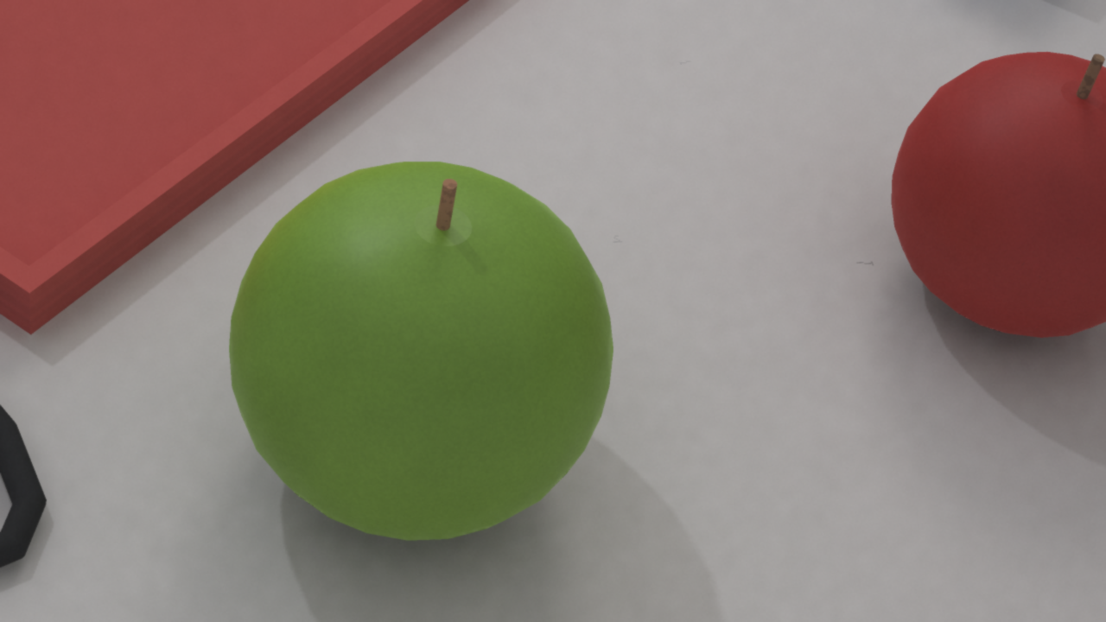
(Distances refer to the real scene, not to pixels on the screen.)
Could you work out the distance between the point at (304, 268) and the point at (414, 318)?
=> around 2.3 cm
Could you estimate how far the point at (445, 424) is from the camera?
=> around 36.0 cm
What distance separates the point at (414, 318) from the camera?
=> around 35.9 cm
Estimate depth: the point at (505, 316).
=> around 36.3 cm
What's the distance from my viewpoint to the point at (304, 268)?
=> around 36.7 cm
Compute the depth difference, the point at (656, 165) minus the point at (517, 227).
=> around 11.3 cm
